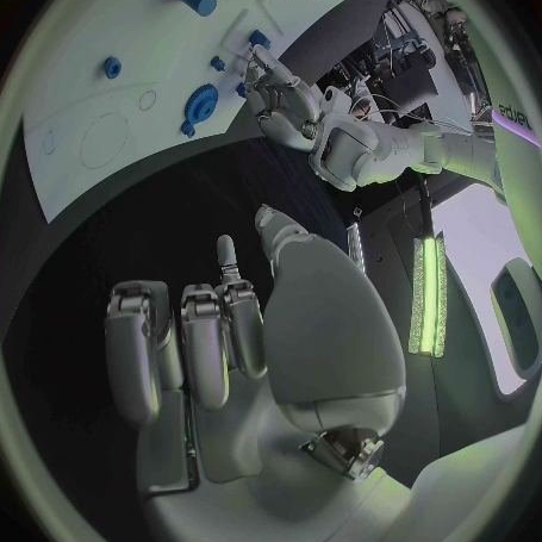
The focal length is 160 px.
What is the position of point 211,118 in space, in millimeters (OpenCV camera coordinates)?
(-119, -244, 252)

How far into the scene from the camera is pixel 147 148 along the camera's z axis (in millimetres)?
171

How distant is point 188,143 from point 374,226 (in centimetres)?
261.9

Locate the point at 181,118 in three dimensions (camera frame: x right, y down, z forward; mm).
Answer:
(-142, -193, 187)

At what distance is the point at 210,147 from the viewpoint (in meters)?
0.375

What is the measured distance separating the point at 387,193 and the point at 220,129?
2.885 meters

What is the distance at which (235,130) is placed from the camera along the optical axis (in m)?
0.413

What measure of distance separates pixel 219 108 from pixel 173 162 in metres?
0.137

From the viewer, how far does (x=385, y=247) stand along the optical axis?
1777 millimetres

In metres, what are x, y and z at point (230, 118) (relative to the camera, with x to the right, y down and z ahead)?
(-0.095, -0.287, 0.305)

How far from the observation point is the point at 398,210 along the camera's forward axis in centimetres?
190.6

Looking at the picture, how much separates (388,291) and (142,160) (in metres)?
1.942

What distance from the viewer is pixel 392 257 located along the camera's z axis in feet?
5.247

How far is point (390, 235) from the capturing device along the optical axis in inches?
71.22

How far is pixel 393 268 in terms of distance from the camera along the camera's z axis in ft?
4.961

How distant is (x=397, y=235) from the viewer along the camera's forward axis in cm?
170.3

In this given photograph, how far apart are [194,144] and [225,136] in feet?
0.444
